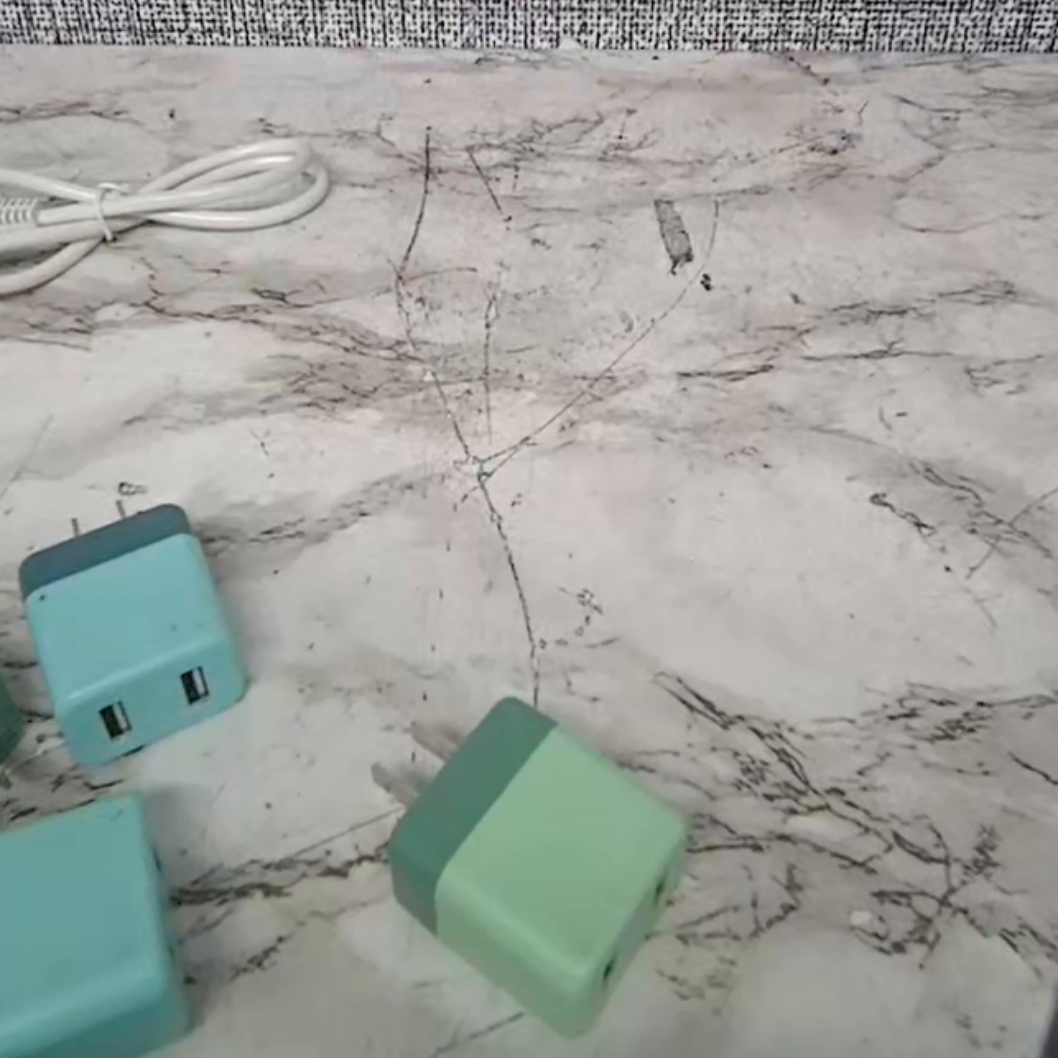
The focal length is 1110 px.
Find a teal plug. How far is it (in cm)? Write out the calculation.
Location: (129, 626)
Edge pixels: (92, 532), (165, 734)
Size in the image = sqrt((165 - 92)^2 + (734 - 532)^2) = 215 px
Real size ≈ 4.8 cm
Distance from the camera = focal length * real size / size in the image = 1110 * 4.8 / 215 = 24.8 cm
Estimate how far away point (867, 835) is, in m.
0.235
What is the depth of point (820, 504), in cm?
30.4
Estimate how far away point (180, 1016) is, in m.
0.202
